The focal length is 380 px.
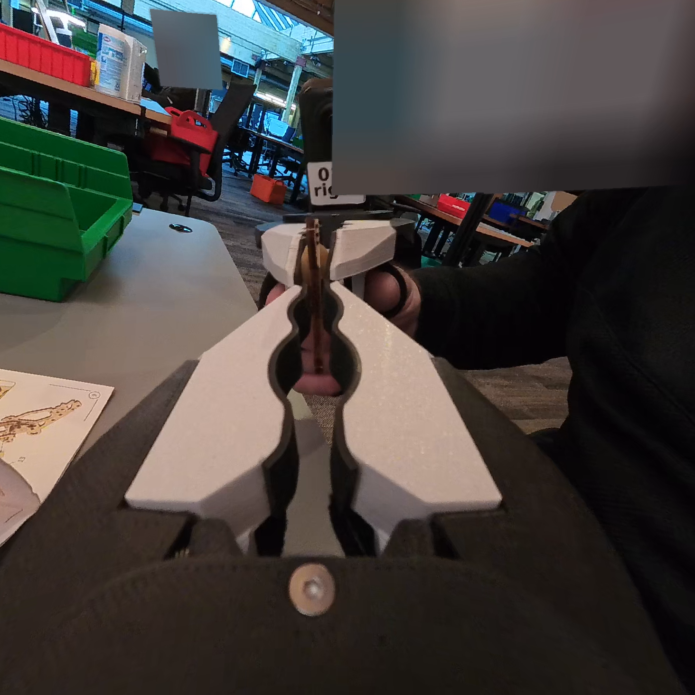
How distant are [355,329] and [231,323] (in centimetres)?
29.6

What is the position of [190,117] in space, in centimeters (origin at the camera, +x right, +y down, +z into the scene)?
(-86.5, -126.2, 192.4)

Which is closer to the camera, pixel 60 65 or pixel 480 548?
pixel 480 548

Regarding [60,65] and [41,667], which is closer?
[41,667]

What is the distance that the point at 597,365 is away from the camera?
27.4 centimetres

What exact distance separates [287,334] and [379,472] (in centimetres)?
4.6

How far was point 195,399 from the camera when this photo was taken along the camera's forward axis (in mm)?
81

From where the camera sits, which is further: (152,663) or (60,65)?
(60,65)

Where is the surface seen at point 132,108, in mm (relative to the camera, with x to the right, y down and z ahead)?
(-798, -889, 1281)

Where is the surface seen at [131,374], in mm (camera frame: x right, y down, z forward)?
(-155, 17, 259)

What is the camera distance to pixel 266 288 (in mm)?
219

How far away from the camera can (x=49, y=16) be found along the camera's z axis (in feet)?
7.005

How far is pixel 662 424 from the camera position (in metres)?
0.232

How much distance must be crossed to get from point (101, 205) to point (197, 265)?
127 millimetres

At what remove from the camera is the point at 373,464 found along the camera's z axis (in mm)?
71

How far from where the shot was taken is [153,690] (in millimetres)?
42

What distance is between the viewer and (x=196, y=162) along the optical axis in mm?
1890

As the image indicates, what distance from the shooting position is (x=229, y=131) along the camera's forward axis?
1.993 meters

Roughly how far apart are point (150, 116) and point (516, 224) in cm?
265.6

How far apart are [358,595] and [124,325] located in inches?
12.62
